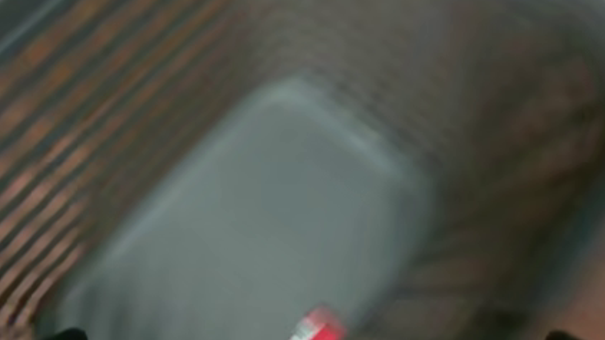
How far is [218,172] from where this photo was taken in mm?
451

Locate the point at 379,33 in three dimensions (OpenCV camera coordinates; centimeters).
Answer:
(5.5, -9.7, 33.8)

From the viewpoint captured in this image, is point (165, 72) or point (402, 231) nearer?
point (165, 72)

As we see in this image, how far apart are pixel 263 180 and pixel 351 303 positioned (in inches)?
5.53

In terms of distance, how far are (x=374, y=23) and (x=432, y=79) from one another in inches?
2.22

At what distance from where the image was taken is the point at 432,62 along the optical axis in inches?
12.53

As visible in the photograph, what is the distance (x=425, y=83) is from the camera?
0.341 metres

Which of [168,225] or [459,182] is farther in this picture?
[168,225]

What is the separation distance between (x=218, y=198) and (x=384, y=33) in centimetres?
21.6

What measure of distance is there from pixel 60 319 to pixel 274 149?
0.249m

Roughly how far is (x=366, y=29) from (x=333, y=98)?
118mm

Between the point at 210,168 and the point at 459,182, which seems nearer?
the point at 459,182

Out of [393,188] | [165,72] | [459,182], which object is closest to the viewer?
[165,72]

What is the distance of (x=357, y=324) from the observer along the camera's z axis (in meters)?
0.398

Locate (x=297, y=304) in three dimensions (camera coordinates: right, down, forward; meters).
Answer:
(-0.004, 0.119, 0.407)

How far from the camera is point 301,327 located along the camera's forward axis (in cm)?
40.1

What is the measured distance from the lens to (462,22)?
0.272 meters

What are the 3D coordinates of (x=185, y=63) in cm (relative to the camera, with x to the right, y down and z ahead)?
(-8.7, -7.9, 35.2)

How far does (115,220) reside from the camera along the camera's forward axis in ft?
1.381

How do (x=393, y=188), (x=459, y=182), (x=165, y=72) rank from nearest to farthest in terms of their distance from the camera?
(x=165, y=72) < (x=459, y=182) < (x=393, y=188)

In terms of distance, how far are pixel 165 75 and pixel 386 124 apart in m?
0.202

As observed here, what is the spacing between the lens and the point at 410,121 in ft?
1.303

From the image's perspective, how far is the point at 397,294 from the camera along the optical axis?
1.315 feet
